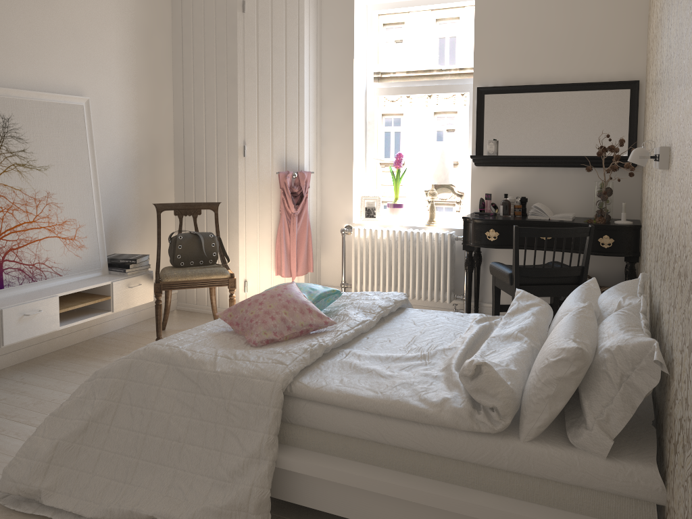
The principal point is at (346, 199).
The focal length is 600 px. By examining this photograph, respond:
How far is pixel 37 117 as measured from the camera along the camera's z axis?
140 inches

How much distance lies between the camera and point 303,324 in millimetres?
2369

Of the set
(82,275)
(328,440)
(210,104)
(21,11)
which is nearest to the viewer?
(328,440)

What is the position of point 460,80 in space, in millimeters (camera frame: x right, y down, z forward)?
(892, -925, 4646)

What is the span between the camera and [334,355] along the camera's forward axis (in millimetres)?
2227

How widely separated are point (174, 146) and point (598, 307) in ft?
11.3

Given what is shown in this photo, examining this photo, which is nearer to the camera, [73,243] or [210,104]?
[73,243]

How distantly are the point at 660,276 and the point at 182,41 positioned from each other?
12.4 feet

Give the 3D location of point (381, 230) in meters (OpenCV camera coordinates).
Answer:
(0.27, 0.24, 4.54)

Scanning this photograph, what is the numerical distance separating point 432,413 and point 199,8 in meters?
3.71

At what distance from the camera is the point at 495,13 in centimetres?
425

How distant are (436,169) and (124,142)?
227 centimetres

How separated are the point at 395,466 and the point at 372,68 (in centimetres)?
367

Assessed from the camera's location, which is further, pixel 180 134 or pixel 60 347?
pixel 180 134

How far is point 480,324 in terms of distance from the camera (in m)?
2.57

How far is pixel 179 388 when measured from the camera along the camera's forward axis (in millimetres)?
2118

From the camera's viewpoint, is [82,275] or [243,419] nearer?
[243,419]

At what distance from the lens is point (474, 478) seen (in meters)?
1.72

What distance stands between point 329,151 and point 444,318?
2.37 m

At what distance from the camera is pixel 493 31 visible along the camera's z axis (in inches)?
168

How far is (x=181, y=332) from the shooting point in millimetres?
2446

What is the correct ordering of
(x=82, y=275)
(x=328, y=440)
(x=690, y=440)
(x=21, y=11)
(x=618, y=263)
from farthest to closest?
(x=618, y=263)
(x=82, y=275)
(x=21, y=11)
(x=328, y=440)
(x=690, y=440)

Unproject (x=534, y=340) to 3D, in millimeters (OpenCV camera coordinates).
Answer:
(711, 533, 2245)
